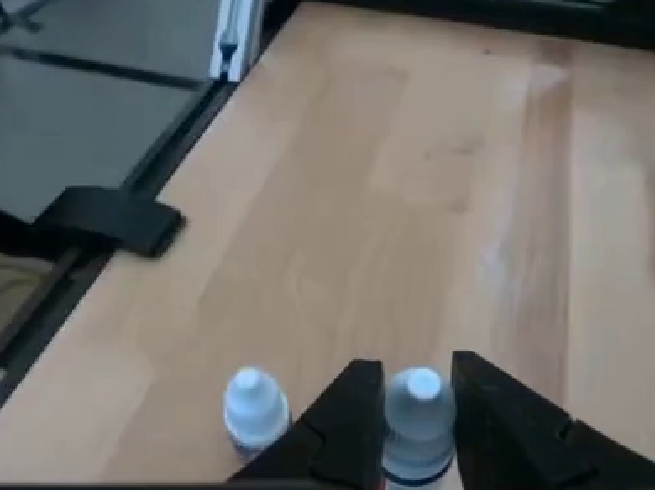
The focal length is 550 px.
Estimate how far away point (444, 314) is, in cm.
21.0
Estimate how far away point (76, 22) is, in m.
2.028
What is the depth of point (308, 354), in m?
0.197
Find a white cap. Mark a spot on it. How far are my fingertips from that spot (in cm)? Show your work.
Where the fingertips would meet: at (417, 371), depth ≈ 10.9 cm
White cap: at (257, 406), depth ≈ 14.0 cm
Ahead = object depth − fingertip depth = 14.0 − 10.9 = 3.1 cm
Right of the fingertips ≈ -3.8 cm
Down from the fingertips ≈ 1.4 cm
Distance = √(ahead² + right² + down²) = √(3.1² + (-3.8)² + 1.4²) = 5.1 cm
